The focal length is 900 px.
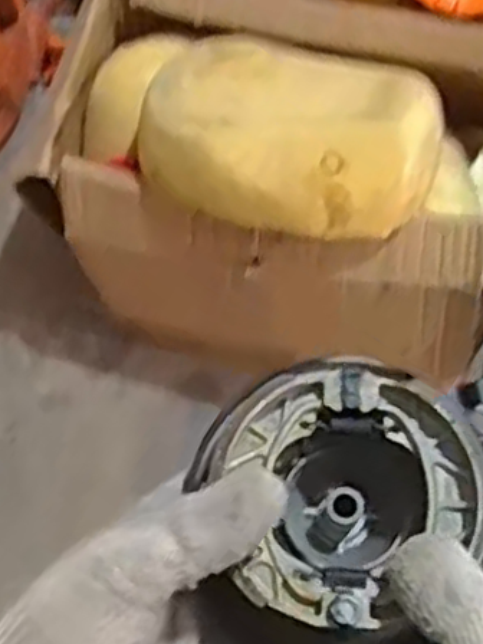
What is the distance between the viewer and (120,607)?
311 millimetres

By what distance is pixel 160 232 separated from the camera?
117.9cm

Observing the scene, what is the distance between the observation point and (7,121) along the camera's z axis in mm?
1736

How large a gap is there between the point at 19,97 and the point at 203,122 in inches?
29.30

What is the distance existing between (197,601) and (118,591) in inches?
2.15

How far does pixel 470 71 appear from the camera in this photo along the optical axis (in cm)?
114.0

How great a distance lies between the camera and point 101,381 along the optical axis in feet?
4.644

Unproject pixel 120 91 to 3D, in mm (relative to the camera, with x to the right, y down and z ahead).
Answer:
(-175, -329, 1330)

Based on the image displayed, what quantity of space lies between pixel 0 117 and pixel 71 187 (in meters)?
0.614

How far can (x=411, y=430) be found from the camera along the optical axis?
0.356 meters

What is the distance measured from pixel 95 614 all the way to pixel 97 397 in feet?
3.604

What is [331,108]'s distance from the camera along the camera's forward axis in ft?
3.551

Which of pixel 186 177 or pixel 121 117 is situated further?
pixel 121 117

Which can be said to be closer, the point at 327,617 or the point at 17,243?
the point at 327,617

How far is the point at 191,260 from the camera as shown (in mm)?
1192

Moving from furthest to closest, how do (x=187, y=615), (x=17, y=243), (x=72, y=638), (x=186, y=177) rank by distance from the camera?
(x=17, y=243) > (x=186, y=177) > (x=187, y=615) > (x=72, y=638)

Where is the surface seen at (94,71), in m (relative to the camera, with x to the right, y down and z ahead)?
(-0.209, -0.353, 1.315)

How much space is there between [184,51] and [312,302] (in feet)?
1.215

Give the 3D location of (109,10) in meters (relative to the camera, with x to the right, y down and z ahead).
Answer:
(-0.184, -0.432, 1.305)

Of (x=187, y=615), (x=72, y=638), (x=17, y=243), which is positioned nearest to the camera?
(x=72, y=638)

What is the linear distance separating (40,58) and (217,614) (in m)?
1.553

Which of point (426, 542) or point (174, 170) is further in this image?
point (174, 170)

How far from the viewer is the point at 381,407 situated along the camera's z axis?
0.355 meters
